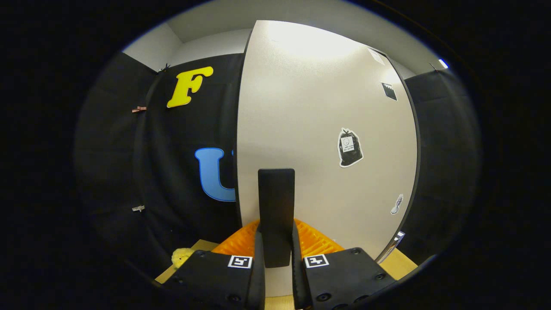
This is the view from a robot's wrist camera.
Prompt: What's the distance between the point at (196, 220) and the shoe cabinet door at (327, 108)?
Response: 75.5 cm

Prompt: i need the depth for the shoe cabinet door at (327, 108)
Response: 17.3 cm

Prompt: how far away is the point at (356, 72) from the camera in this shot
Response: 17.3 cm

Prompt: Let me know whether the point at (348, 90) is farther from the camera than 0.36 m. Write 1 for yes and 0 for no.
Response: 0

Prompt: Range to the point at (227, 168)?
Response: 58.6 cm

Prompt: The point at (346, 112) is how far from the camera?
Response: 17.5 cm

